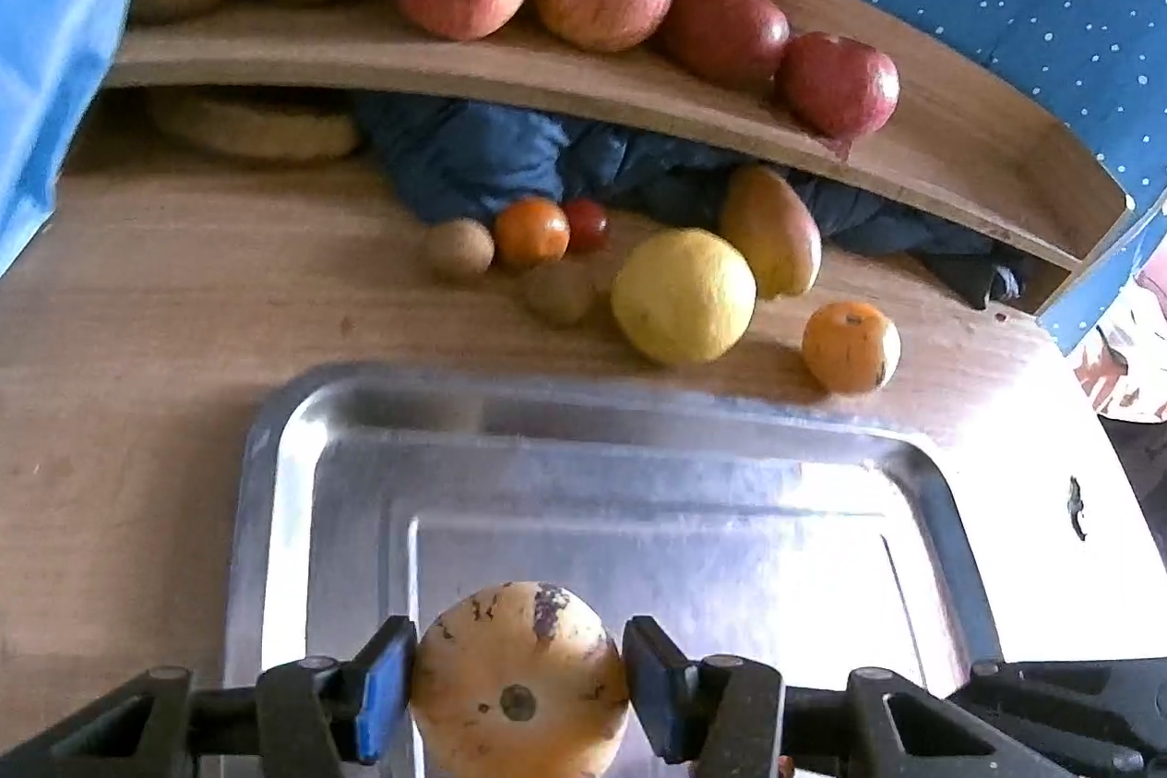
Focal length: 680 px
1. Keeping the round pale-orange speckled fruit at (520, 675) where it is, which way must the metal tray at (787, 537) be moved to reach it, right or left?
left
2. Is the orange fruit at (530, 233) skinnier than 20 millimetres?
no
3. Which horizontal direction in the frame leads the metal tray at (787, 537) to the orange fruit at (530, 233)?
left
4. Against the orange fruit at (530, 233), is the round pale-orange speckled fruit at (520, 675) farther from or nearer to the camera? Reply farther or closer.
closer
